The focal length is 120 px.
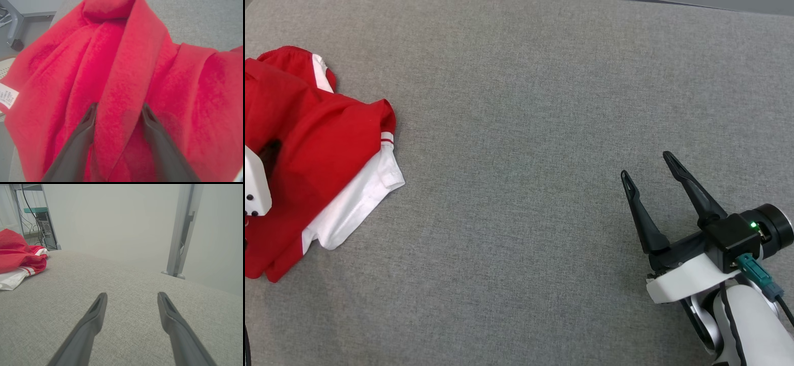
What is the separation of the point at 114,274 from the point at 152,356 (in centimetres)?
21.2

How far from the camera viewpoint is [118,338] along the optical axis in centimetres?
14.5

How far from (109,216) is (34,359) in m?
0.689

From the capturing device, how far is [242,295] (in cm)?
44.0

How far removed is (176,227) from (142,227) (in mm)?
152

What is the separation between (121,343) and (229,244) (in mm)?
511

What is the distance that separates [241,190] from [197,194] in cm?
12.8

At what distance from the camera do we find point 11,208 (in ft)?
6.774

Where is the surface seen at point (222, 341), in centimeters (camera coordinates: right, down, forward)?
(12.2, 8.0, 13.5)

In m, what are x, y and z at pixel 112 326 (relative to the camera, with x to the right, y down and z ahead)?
(-0.012, 0.068, 0.161)

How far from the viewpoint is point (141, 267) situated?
2.255ft

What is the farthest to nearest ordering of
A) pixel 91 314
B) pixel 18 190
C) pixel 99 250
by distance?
pixel 18 190
pixel 99 250
pixel 91 314

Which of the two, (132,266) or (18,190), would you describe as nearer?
(132,266)

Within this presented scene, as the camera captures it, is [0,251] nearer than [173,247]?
Yes

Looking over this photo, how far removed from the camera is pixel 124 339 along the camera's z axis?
0.470 feet

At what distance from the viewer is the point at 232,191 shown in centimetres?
36.8

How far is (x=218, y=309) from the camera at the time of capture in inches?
7.43

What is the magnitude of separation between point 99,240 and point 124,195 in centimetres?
29.6

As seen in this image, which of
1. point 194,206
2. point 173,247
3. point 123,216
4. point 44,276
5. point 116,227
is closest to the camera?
point 44,276

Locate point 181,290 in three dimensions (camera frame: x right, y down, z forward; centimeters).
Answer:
(12.2, 3.2, 24.5)

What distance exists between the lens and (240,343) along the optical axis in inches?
5.15

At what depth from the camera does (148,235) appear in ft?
1.935

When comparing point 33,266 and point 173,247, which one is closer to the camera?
point 33,266
